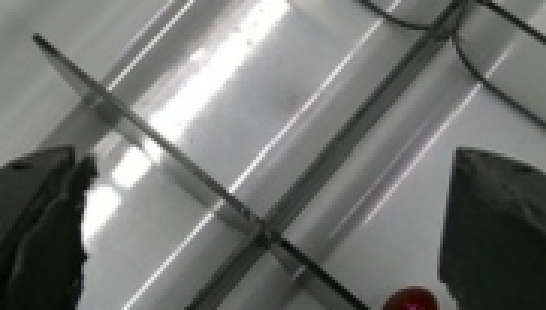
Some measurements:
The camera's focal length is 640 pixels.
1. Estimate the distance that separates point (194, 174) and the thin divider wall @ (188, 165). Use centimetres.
about 0.2 cm
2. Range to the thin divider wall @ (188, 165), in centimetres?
about 11.5 cm
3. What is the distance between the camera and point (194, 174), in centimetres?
about 11.4 cm
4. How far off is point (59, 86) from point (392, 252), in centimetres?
about 8.5 cm
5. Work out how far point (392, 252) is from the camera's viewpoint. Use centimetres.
about 13.3 cm
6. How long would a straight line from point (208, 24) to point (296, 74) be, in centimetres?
about 2.4 cm
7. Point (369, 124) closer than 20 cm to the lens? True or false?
true
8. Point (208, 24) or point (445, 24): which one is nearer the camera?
point (445, 24)
